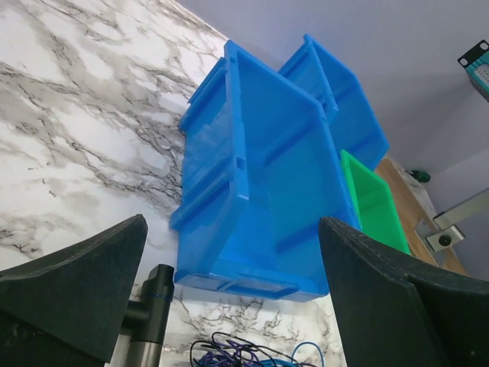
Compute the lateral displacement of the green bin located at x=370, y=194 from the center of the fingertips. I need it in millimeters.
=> From here, 219 mm to the right.
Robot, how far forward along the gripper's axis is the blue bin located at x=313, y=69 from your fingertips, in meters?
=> 0.383 m.
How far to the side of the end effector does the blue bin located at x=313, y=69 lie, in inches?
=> Estimate: 4.6 in to the right.
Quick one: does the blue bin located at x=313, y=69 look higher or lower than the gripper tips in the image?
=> The blue bin located at x=313, y=69 is higher in the image.
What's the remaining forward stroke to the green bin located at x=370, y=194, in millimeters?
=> Something like 235 mm.
